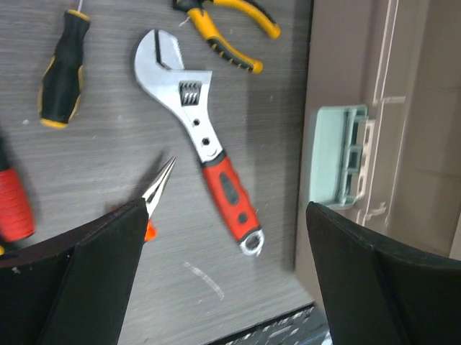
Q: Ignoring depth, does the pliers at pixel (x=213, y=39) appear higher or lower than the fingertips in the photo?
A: higher
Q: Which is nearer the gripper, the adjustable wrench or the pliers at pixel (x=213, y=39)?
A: adjustable wrench
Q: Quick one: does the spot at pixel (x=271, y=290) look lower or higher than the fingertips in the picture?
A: lower
